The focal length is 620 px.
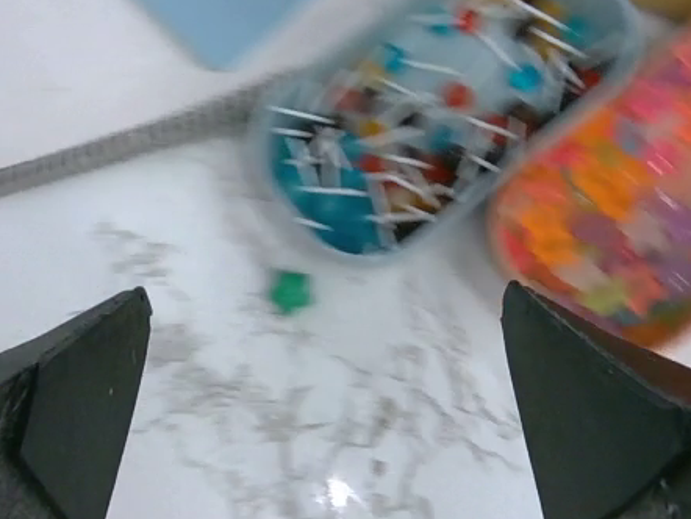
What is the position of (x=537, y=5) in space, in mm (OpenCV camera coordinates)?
(102, -135, 321)

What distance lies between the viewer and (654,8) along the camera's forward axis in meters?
0.32

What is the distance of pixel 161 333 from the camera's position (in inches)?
12.83

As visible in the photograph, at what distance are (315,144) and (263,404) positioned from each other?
13.5 cm

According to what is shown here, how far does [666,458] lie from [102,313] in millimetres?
100

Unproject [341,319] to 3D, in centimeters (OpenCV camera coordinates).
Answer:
(-0.2, 3.1, 31.9)

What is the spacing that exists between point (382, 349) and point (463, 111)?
131mm

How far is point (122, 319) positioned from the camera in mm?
129

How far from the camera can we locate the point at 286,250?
1.071 feet

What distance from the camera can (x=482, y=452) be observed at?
0.997 feet

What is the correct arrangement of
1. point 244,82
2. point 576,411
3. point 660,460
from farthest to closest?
1. point 244,82
2. point 576,411
3. point 660,460

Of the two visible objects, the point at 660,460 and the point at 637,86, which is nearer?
the point at 660,460

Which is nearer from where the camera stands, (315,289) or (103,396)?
(103,396)

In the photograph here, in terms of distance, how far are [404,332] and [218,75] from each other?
0.17 meters

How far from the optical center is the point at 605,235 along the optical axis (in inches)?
11.63

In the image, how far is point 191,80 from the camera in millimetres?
339

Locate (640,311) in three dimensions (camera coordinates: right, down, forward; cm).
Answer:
(13.4, 2.4, 28.3)

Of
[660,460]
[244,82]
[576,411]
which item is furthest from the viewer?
[244,82]

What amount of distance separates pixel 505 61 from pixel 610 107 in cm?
5.9

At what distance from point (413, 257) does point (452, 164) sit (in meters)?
0.05

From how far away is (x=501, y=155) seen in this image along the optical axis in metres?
0.31

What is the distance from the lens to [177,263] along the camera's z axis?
0.33 meters

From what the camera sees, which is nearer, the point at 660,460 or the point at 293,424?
the point at 660,460
